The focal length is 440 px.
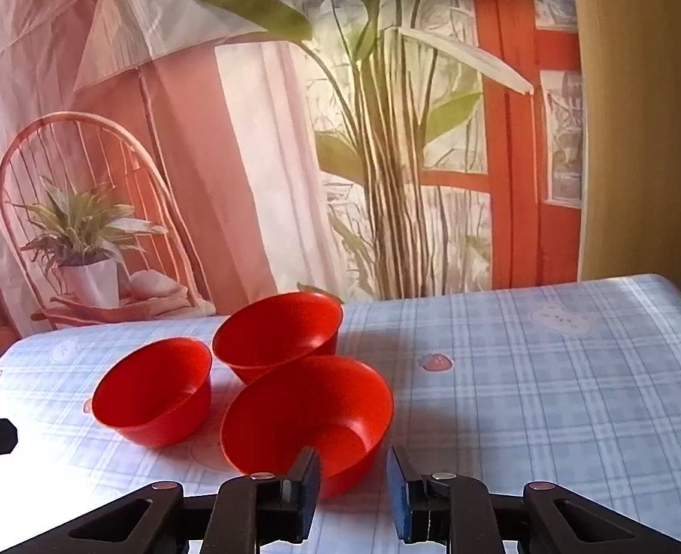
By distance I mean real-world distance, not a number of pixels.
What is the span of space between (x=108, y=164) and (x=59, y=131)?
0.107 m

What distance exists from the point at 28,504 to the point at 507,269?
575mm

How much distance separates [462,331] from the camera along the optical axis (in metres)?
0.418

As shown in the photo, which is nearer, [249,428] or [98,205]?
[249,428]

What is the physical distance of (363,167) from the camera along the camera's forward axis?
20.07 inches

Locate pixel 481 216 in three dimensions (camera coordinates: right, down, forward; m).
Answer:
(0.158, -0.071, 0.491)

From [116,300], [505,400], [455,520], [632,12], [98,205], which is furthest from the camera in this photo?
[116,300]

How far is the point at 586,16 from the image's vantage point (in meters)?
0.361

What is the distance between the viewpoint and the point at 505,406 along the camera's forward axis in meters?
0.321

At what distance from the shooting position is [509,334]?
1.315 feet

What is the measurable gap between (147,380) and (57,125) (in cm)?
43.6

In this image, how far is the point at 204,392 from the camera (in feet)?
1.142

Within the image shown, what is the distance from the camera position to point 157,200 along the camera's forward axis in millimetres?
585

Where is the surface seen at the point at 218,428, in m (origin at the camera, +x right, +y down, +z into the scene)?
(-0.106, 0.127, 0.359)

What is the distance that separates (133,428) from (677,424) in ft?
1.388

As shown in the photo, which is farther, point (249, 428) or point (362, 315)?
point (362, 315)

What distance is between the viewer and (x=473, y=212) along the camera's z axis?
49.3 cm

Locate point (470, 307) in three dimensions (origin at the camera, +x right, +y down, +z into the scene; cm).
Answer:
(13.6, 3.0, 45.8)

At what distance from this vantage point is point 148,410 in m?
0.390

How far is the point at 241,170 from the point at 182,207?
10.8 centimetres

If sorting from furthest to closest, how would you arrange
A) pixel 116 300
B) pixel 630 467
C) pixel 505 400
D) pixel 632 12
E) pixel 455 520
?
pixel 116 300 > pixel 632 12 > pixel 505 400 > pixel 630 467 > pixel 455 520

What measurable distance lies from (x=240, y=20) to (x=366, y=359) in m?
0.398
